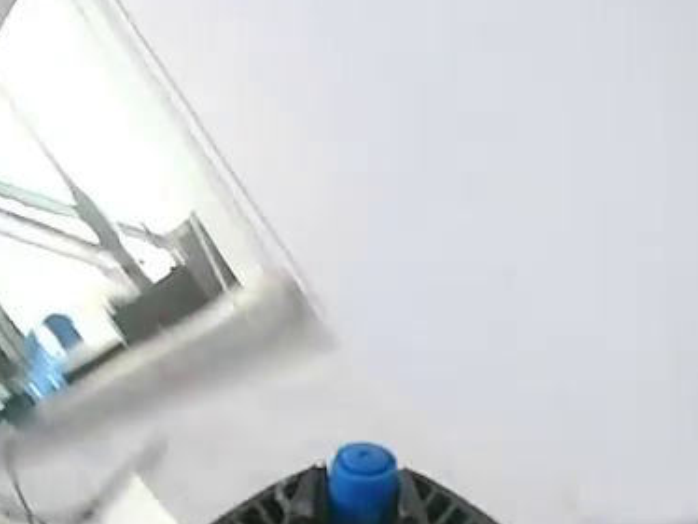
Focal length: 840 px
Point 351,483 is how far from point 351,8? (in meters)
0.434

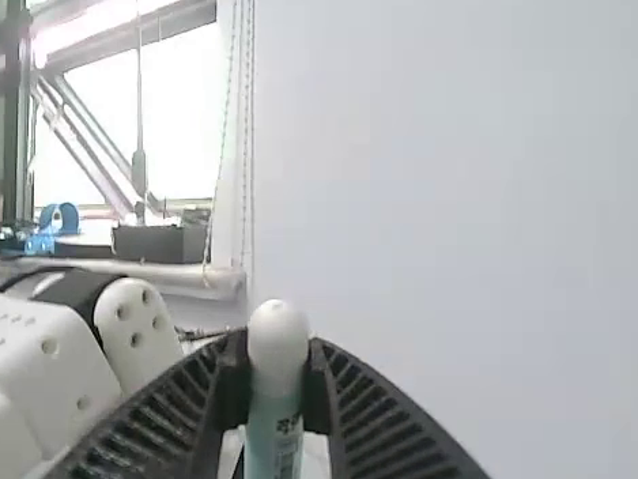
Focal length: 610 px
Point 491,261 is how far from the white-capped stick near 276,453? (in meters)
0.410

